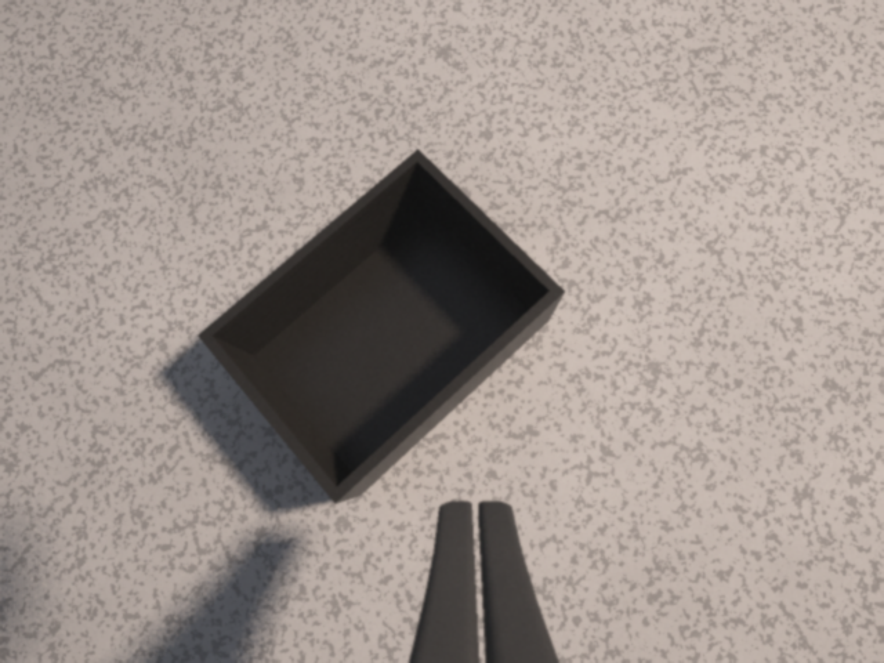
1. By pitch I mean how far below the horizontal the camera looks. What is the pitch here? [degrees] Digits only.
77
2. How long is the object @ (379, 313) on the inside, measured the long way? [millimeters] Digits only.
79
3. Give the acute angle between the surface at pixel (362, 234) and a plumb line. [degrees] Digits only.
0
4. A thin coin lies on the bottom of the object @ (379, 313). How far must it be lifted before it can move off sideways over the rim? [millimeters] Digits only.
31
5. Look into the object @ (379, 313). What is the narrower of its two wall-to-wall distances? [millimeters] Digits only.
56
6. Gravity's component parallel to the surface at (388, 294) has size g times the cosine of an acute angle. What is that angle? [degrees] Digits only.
90
